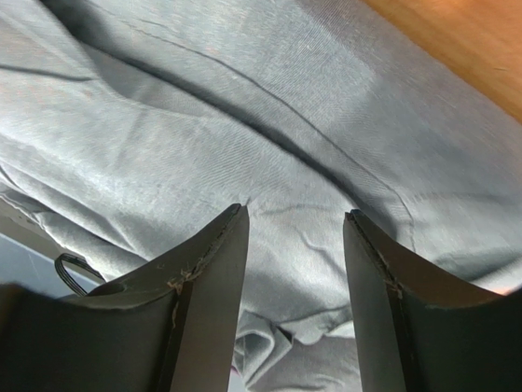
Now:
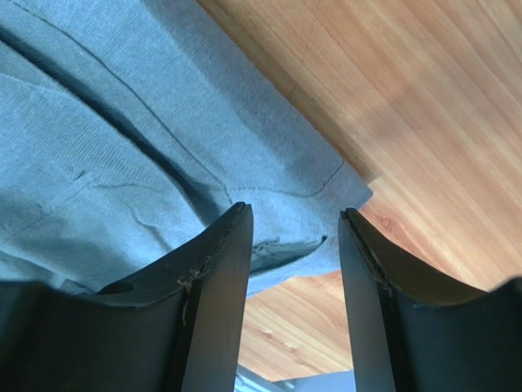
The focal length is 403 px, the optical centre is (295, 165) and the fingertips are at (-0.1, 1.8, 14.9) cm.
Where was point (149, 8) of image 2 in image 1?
[299, 3]
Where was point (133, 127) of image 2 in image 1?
[294, 144]
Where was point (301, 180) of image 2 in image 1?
[497, 177]
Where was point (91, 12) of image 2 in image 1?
[239, 29]
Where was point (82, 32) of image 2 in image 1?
[233, 54]
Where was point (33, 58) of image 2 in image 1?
[193, 92]
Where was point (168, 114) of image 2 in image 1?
[328, 123]
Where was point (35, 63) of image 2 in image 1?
[197, 96]
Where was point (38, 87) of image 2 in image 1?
[201, 118]
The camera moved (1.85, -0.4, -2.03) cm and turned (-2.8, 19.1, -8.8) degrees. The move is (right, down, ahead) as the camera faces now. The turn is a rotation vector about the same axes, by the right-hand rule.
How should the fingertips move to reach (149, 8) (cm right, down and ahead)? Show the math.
In image 1: (299, 3)
Lens distortion: small
Without the rotation = (299, 3) rotated by (2.8, -19.1, 8.8) degrees = (188, -36)
Parallax in y = -36 - 8 = -44 px
Pixels from centre = -36 - 165 = -201 px
Depth = (focal length * move down - pixels from centre * move ahead) / parallax = (403 * (-0.4) - (-201) * (-2.03)) / (-44) = (-161.2 - 408.03) / (-44) = -569.23 / (-44) = 12.9 cm
Right of the camera = (x - centre x) * depth / focal length = (149 - 295) * 12.9 / 403 = -4.7 cm
Down from the camera = (y - centre y) * depth / focal length = (8 - 165) * 12.9 / 403 = -5.0 cm
From the fingertips = (right, down, depth) - fingertips = (-4.7, -5.0, 12.9) - (-0.1, 1.8, 14.9) = (-4.6, -6.8, -2.0) cm
Between the fingers? no
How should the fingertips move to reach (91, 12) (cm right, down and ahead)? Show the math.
In image 1: (239, 29)
Lens distortion: small
Without the rotation = (239, 29) rotated by (2.8, -19.1, 8.8) degrees = (115, -28)
Parallax in y = -28 - 12 = -40 px
Pixels from centre = -28 - 165 = -193 px
Depth = (focal length * move down - pixels from centre * move ahead) / parallax = (403 * (-0.4) - (-193) * (-2.03)) / (-40) = (-161.2 - 391.79) / (-40) = -552.99 / (-40) = 13.8 cm
Right of the camera = (x - centre x) * depth / focal length = (91 - 295) * 13.8 / 403 = -7.0 cm
Down from the camera = (y - centre y) * depth / focal length = (12 - 165) * 13.8 / 403 = -5.2 cm
From the fingertips = (right, down, depth) - fingertips = (-7.0, -5.2, 13.8) - (-0.1, 1.8, 14.9) = (-6.9, -7.0, -1.1) cm
Between the fingers? no
